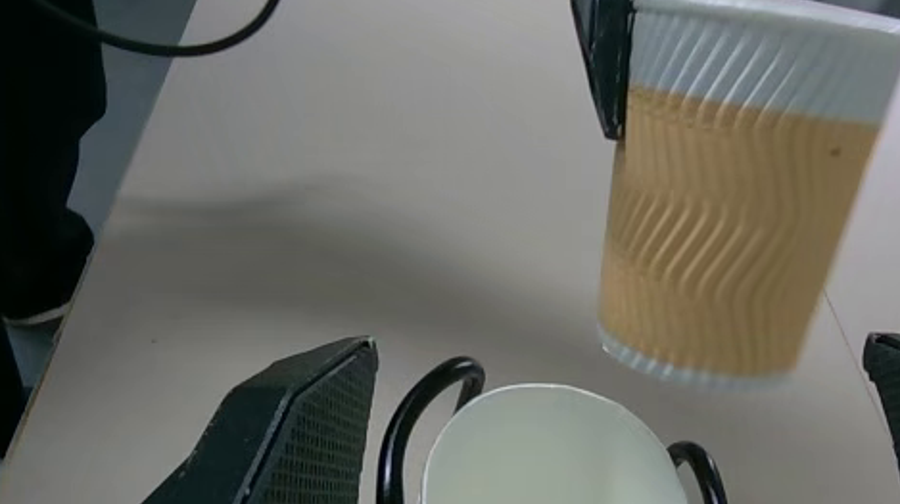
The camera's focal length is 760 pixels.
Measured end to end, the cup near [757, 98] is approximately 8.7 cm.
